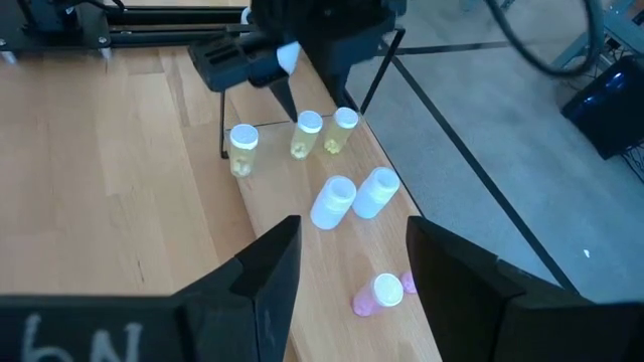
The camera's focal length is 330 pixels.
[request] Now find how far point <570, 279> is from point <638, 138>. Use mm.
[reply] ~1175mm
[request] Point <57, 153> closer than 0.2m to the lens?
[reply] no
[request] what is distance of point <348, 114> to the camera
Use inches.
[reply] ~14.9in
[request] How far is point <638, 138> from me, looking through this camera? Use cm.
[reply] ~201.4cm
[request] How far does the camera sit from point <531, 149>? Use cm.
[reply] ~202.7cm
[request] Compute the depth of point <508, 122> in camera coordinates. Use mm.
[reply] ~2124mm
